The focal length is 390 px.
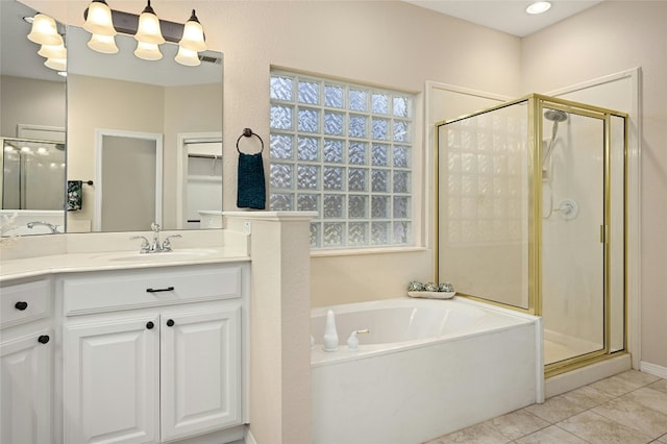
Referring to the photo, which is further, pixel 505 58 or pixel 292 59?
pixel 505 58

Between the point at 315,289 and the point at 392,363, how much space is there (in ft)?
2.89

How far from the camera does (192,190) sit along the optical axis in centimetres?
224

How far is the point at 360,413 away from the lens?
5.67ft

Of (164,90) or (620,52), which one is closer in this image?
(164,90)

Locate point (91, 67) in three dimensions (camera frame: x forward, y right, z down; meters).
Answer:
(2.03, -1.26, -0.81)

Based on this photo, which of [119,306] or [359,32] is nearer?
[119,306]

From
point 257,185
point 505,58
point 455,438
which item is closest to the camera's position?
point 455,438

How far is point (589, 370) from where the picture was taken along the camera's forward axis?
2520 millimetres

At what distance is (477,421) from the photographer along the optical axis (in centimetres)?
204

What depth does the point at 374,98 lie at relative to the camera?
2877 mm

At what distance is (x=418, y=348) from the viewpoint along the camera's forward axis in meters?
1.87

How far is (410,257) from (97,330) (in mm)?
2038

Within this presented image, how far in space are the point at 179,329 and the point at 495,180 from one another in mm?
2167

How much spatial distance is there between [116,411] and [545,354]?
2.46m

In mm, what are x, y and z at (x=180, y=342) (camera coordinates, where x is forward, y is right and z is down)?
(1688, -660, 520)

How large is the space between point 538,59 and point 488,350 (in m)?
2.57

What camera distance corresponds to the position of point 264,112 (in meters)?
2.39

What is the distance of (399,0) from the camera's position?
286cm

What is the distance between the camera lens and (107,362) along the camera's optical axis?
1.57 metres

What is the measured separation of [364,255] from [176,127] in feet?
4.73

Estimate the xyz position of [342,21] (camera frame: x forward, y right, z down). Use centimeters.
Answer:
(265, 6, -136)

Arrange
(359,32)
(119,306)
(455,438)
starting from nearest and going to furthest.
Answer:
(119,306) → (455,438) → (359,32)
